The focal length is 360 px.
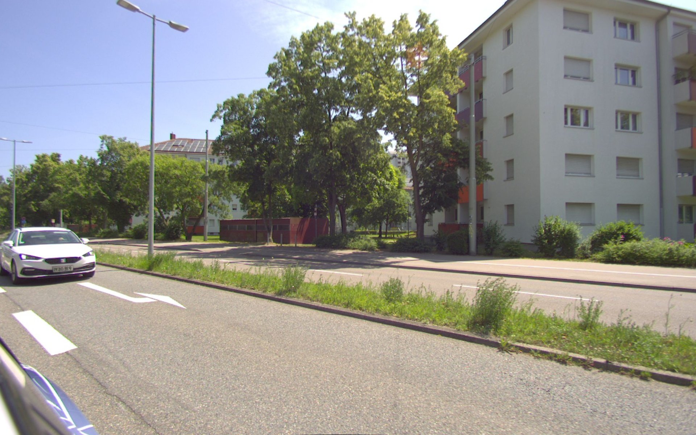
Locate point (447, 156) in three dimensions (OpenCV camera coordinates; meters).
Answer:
(5.63, -3.12, 19.48)

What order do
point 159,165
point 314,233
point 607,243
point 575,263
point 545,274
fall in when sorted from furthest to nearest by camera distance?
1. point 159,165
2. point 314,233
3. point 607,243
4. point 575,263
5. point 545,274

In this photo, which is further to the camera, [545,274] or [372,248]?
[372,248]

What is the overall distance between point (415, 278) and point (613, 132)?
1776 centimetres

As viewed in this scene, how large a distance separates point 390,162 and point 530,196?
8.86m

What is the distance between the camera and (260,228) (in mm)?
34019

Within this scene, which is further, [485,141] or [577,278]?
[485,141]

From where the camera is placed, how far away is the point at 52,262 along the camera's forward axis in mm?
10291

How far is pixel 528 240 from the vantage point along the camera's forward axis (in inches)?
795

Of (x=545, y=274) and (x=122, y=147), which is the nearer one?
(x=545, y=274)

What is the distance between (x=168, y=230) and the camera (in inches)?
1519

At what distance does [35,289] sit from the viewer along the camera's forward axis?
8782 millimetres

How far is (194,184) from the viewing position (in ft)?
123

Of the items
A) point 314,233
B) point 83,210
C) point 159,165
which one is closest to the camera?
point 314,233

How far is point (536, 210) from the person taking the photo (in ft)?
64.5

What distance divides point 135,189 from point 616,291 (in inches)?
1803

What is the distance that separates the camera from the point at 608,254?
13991 millimetres

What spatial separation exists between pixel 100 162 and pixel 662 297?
56.1 m

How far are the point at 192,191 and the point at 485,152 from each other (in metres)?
27.2

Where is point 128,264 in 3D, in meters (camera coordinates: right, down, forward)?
(-7.72, 1.68, 13.05)

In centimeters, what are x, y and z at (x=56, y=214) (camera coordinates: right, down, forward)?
(-6230, -37, 7865)

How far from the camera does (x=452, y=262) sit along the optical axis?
1519 centimetres

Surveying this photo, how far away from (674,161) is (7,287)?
100 ft
